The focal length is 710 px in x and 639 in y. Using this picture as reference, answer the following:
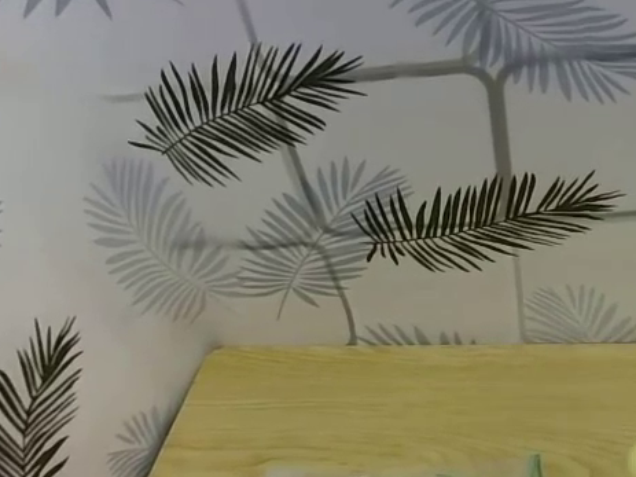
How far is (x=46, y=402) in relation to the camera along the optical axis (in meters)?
0.689

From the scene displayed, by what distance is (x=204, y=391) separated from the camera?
0.883 meters

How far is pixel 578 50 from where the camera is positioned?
550mm

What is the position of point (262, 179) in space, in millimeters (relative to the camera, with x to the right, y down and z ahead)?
(-50, -62, 716)

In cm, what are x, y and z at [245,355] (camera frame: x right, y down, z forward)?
(-8.4, 15.8, 90.6)

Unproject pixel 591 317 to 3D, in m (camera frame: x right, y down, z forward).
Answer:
(0.309, 0.100, 0.764)

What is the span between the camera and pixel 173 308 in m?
0.852

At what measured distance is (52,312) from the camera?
27.54 inches

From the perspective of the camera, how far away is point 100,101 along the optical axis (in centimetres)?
67.3

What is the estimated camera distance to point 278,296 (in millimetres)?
840

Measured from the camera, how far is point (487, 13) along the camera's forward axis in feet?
1.796

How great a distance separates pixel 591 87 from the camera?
0.572 meters
